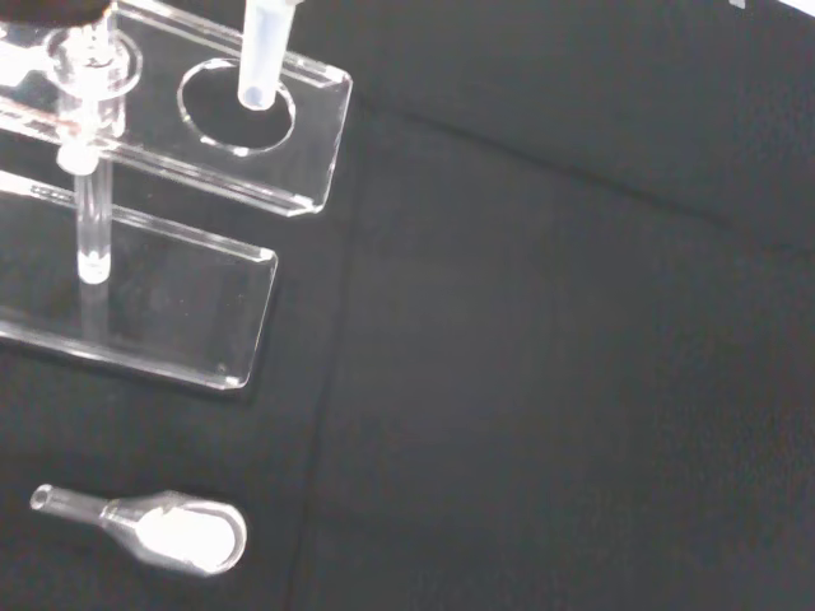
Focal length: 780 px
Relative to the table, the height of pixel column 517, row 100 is 0.0 centimeters.
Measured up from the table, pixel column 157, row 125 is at 18.9 centimeters.
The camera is 44.4 centimeters above the table.
